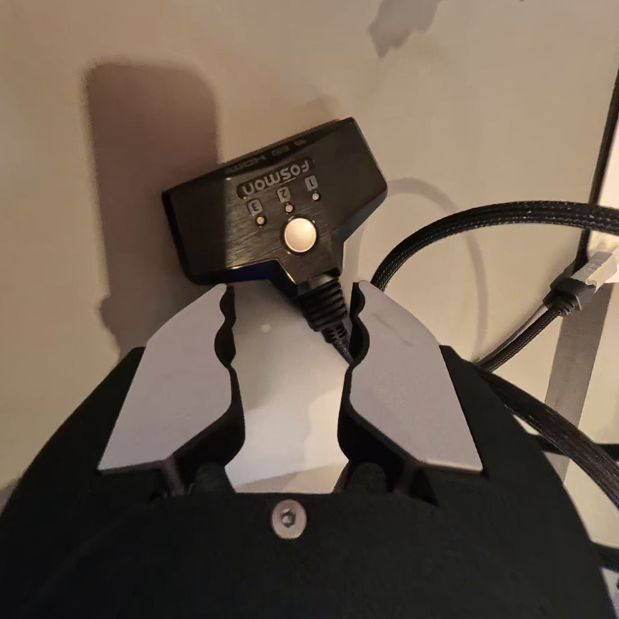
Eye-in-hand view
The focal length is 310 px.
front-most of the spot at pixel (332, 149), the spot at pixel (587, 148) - The spot at pixel (332, 149)
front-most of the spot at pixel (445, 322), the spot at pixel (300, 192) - The spot at pixel (300, 192)
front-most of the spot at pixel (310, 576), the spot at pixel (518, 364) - The spot at pixel (310, 576)
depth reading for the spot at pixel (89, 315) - 13 centimetres
